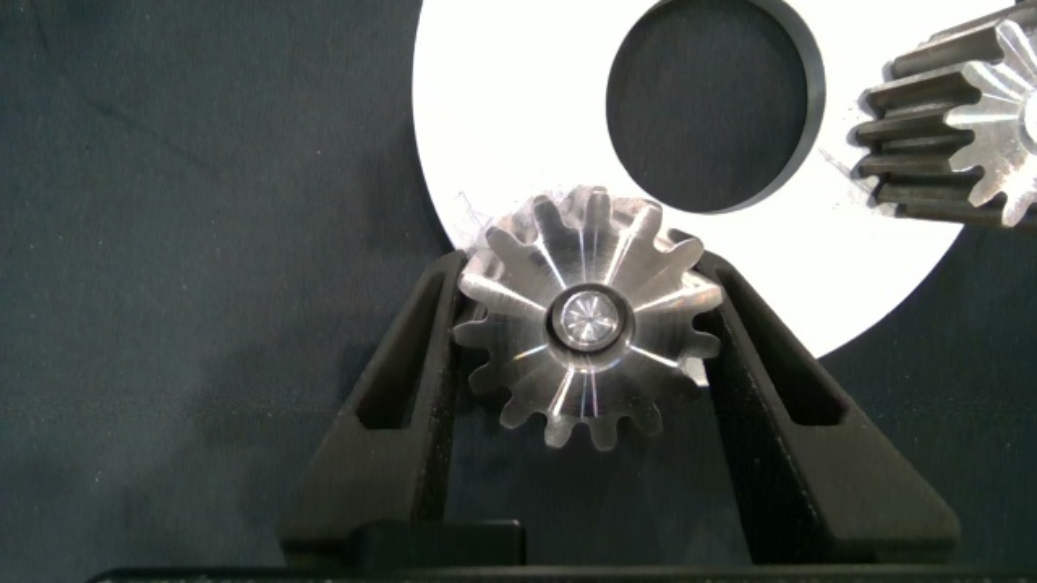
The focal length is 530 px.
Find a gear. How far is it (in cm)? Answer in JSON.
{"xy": [588, 289], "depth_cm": 9.4}
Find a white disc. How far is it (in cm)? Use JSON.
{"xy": [512, 59], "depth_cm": 11.5}
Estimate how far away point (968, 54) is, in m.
0.096
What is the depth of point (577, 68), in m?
0.117
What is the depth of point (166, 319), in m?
0.140
